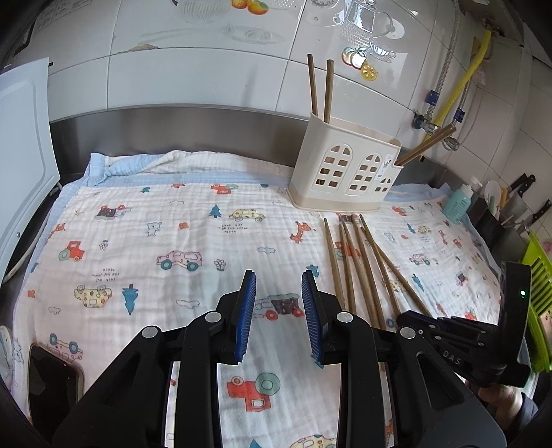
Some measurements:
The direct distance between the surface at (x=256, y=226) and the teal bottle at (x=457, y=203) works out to 59.2 cm.
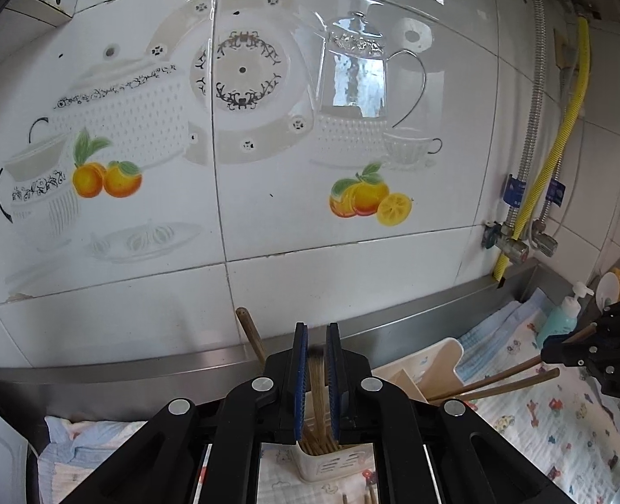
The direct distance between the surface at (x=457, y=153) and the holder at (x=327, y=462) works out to 34.3 cm.
